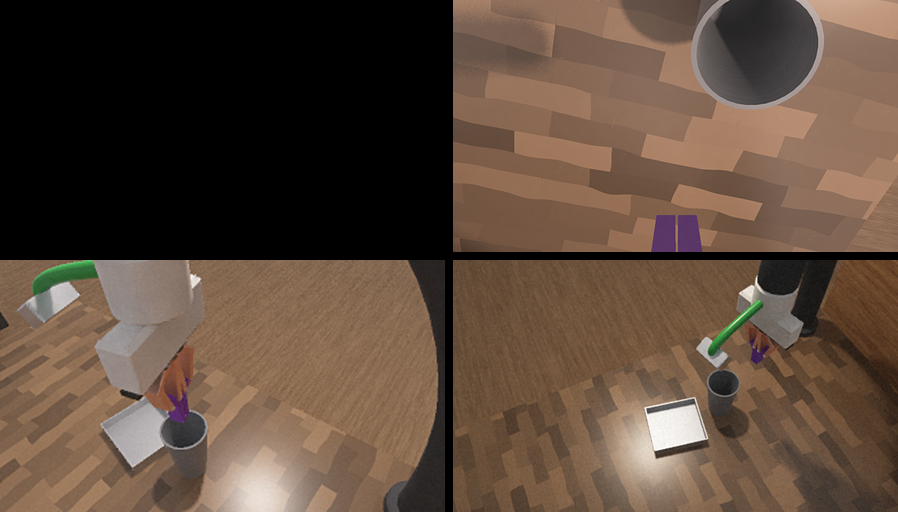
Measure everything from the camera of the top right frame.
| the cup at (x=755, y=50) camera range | 28.0 cm |
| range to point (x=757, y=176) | 39.9 cm |
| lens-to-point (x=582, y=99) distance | 35.5 cm |
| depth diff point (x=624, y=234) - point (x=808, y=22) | 22.6 cm |
